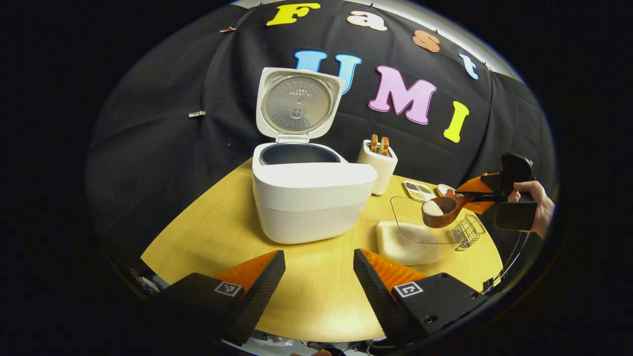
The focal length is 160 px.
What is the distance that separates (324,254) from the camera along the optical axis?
309mm

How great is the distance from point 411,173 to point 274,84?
84.0cm

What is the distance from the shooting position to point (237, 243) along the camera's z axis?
288 mm

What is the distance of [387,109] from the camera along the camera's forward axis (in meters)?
0.657

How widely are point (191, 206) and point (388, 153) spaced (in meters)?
0.697

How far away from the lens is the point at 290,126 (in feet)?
1.446

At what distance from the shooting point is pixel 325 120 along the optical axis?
458 mm

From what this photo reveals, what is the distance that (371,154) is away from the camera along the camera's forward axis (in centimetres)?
48.0

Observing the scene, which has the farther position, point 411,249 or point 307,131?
point 307,131

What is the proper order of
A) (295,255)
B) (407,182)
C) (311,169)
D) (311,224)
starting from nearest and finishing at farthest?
(311,169) < (311,224) < (295,255) < (407,182)

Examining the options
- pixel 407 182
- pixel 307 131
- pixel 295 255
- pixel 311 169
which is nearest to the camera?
pixel 311 169

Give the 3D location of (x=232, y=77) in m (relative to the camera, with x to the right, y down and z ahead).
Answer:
(-0.454, -0.622, 0.571)

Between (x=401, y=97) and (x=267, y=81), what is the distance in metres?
0.653

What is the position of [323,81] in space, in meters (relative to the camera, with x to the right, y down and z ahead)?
(0.015, -0.317, 0.361)

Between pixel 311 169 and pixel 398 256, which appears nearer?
pixel 311 169

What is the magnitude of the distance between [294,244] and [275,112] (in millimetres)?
394

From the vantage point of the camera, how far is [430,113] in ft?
2.015

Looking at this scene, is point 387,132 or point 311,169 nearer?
point 311,169

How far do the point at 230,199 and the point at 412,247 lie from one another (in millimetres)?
507

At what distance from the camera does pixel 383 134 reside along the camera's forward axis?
2.365 ft

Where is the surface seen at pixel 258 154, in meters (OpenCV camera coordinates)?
(-0.148, -0.075, 0.369)

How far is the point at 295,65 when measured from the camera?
579 millimetres

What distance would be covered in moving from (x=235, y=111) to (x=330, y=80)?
1.877 ft
